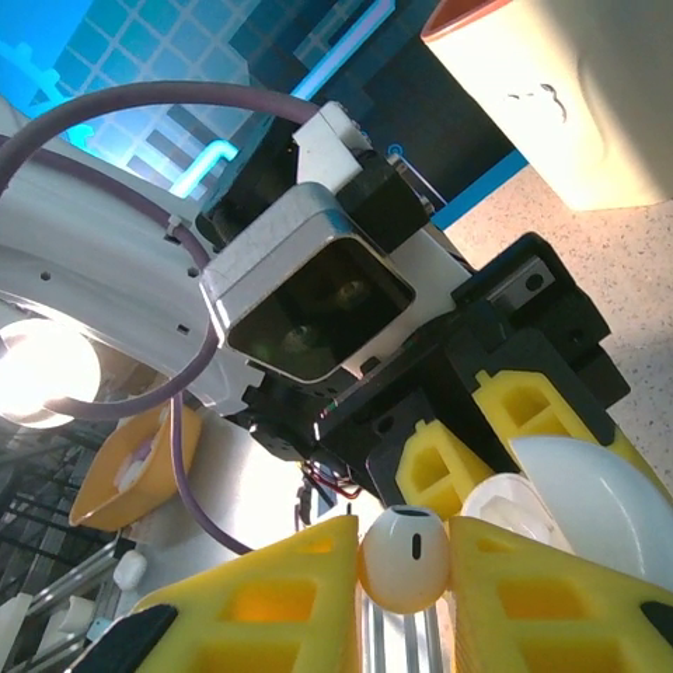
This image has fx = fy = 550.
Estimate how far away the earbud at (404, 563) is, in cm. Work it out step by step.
True size ~ 1.6 cm
Edges: (404, 506), (404, 613)
Apparent size = 613 - 506 = 107 px
Distance from the camera = focal length * true size / apparent size = 550 * 1.6 / 107 = 8.2 cm
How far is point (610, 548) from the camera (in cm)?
9.2
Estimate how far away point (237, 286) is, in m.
0.131
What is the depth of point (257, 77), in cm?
58.5
